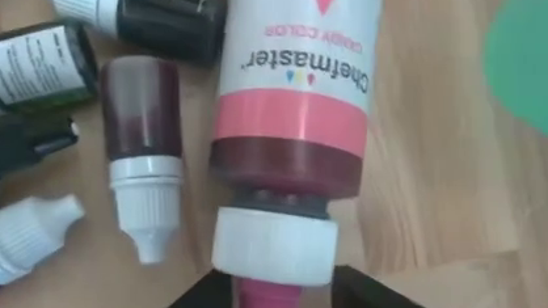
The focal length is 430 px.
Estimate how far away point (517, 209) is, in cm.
11.9
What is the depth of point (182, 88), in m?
0.116
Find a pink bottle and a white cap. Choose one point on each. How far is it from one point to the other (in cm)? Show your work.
Pink bottle: pixel (298, 68), depth ≈ 8.4 cm
White cap: pixel (15, 236), depth ≈ 9.6 cm
Difference across the image ≈ 7.1 cm
Depth difference = 9.6 − 8.4 = 1.2 cm
Distance = √(difference across the image² + depth difference²) = √(7.1² + 1.2²) = 7.2 cm
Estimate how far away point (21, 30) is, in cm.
9.8
